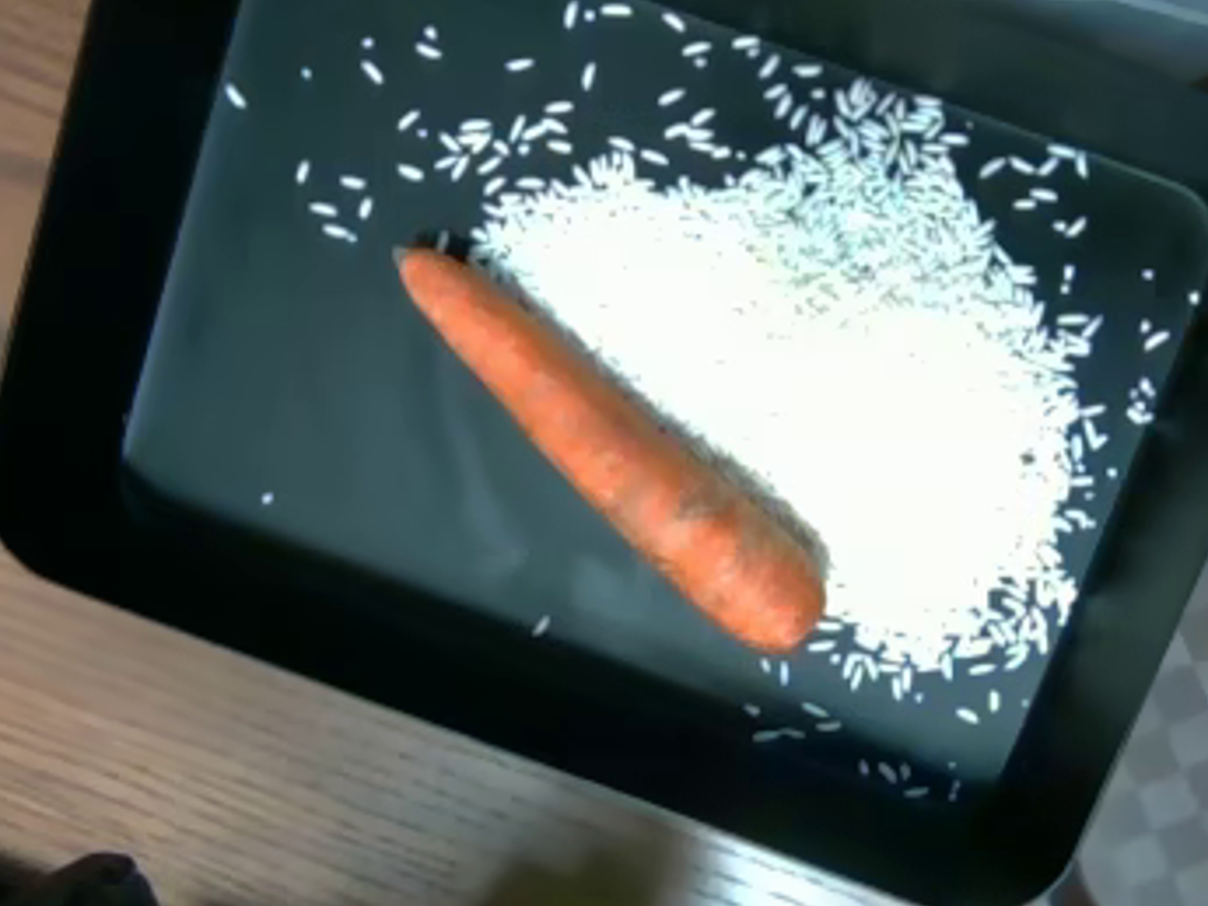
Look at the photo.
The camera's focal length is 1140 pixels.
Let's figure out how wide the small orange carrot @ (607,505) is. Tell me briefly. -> Approximately 25 mm.
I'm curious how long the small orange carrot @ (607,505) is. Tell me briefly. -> close to 134 mm
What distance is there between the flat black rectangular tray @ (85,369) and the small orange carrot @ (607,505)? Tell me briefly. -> About 137 mm, straight-line.
